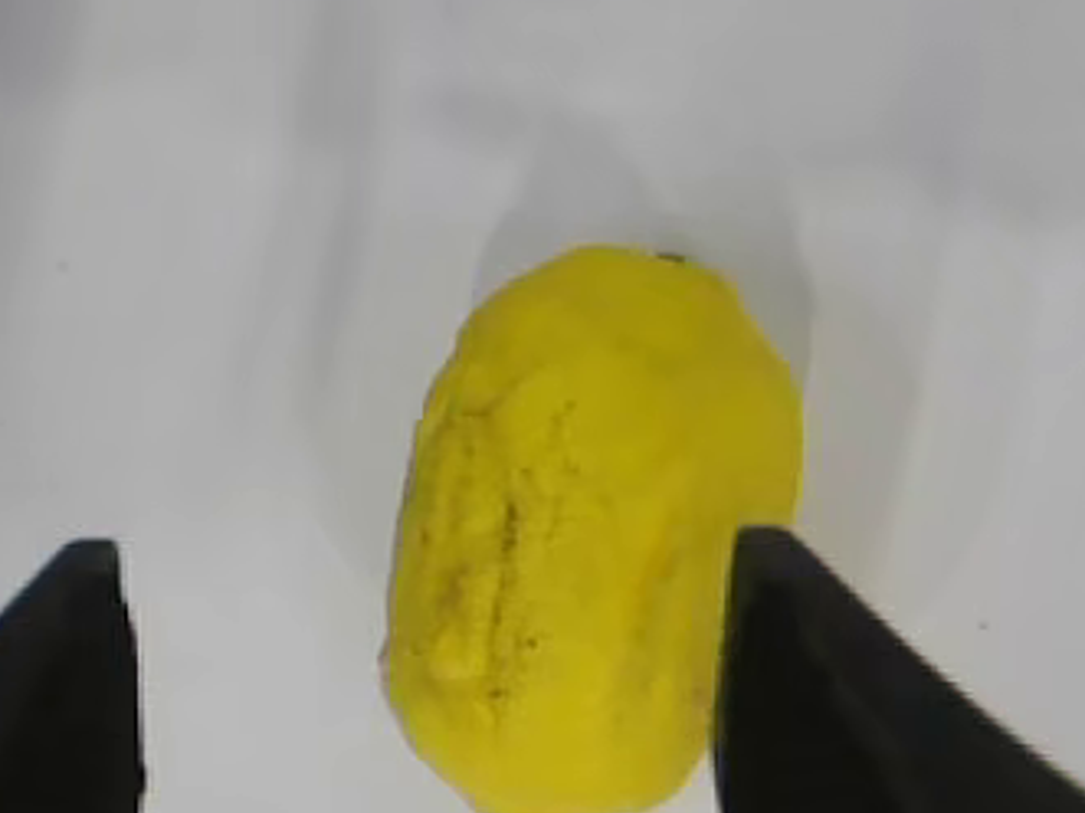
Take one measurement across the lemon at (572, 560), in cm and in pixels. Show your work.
Real size ≈ 6.7 cm
Opposite edges: (476, 811), (687, 260)
Apparent size = √((687 - 476)² + (811 - 260)²) = 590 px
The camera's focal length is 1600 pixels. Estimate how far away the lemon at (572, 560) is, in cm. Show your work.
Distance from the camera = focal length · real size / apparent size = 1600 · 6.7 / 590 = 18.2 cm
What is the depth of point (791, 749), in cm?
9.7
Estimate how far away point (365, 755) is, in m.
0.220
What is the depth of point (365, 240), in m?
0.229
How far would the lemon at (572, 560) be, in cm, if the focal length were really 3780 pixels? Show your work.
Distance from the camera = focal length · real size / apparent size = 3780 · 6.7 / 590 = 42.9 cm
